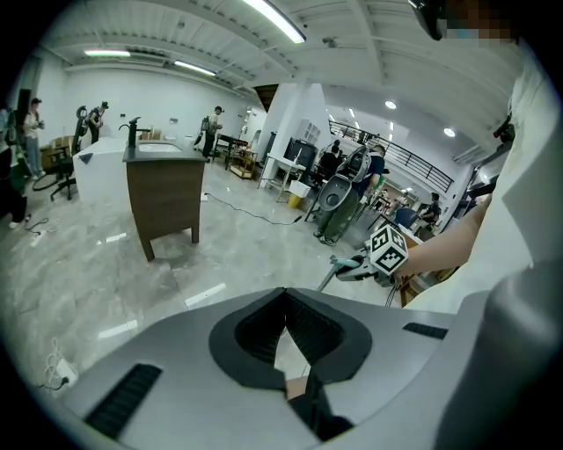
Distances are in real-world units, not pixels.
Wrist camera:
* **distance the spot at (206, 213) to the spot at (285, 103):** 10.9 ft
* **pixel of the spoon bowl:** not found
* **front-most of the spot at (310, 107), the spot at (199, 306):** the spot at (199, 306)
